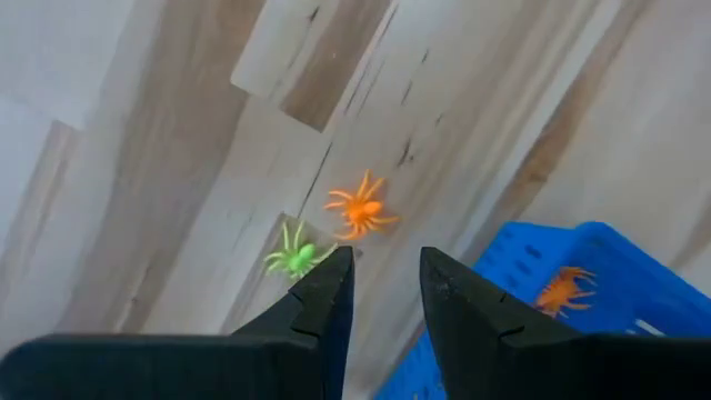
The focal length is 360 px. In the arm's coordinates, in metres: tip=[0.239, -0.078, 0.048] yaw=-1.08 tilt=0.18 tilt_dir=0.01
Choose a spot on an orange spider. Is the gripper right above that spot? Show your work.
Orange spider: pixel (358, 208)
Where the gripper would land: (369, 219)
Offset right in the picture: about -0.005 m
Offset up in the picture: about 0.005 m
Picture right, in the arm's axes = (cos(yaw), sin(yaw)) = (cos(-1.08), sin(-1.08)) = (0.471, -0.882)
Picture up, in the arm's axes = (-sin(yaw), cos(yaw)) = (0.882, 0.471)
Move = offset right * picture right + offset up * picture up = -0.005 * (0.471, -0.882) + 0.005 * (0.882, 0.471) = (0.002, 0.007) m
Target = tip + move = (0.239, -0.078) + (0.002, 0.007) = (0.241, -0.071) m
Length of the move = sqrt(0.002^2 + 0.007^2) = 0.007 m
Lined up (within 0.02 m)? 0.007 < 0.02, so yes
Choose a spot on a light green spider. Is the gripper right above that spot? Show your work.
Light green spider: pixel (291, 258)
Where the gripper would land: (369, 219)
Offset right in the picture: about -0.037 m
Offset up in the picture: about -0.019 m
Picture right, in the arm's axes = (cos(yaw), sin(yaw)) = (cos(-1.08), sin(-1.08)) = (0.471, -0.882)
Picture up, in the arm's axes = (-sin(yaw), cos(yaw)) = (0.882, 0.471)
Move = offset right * picture right + offset up * picture up = -0.037 * (0.471, -0.882) + (-0.019) * (0.882, 0.471) = (-0.034, 0.024) m
Target = tip + move = (0.239, -0.078) + (-0.034, 0.024) = (0.205, -0.054) m
Length of the move = sqrt((-0.034)^2 + 0.024^2) = 0.042 m
Lined up (within 0.02 m)? 0.042 >= 0.02, so no
